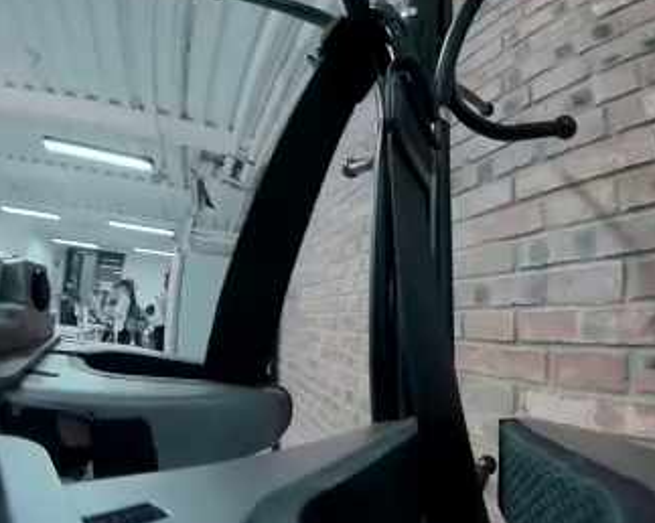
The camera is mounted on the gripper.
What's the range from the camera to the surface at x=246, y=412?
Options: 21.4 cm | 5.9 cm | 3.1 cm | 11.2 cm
11.2 cm
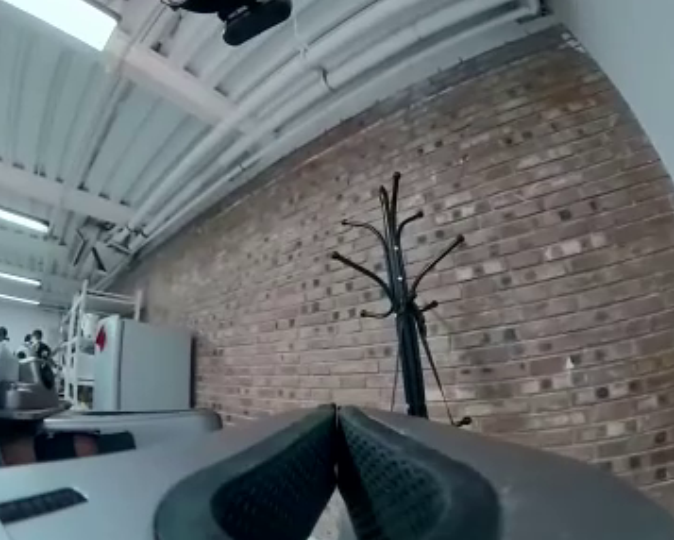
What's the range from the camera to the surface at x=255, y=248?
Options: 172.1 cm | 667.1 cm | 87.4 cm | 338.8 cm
172.1 cm
